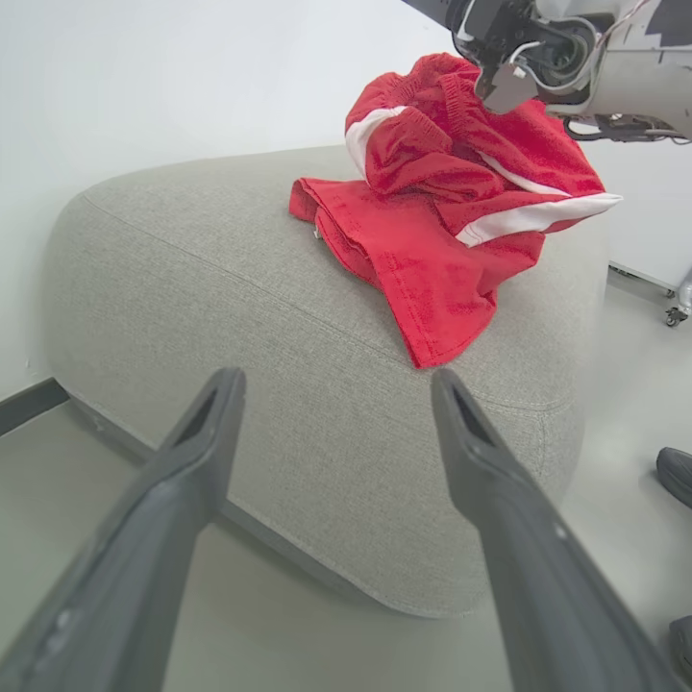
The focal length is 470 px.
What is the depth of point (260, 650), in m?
0.480
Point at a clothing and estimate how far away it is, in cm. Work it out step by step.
Location: (447, 210)
Edges: (353, 105), (517, 274)
Apparent span = √((517 - 353)² + (274 - 105)²) = 235 px
True span ≈ 21.7 cm
Distance = focal length · true span / apparent span = 470 · 21.7 / 235 = 43.4 cm
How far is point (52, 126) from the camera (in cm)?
48.7
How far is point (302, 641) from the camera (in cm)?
49.7
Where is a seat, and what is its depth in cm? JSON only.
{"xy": [216, 278], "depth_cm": 41.3}
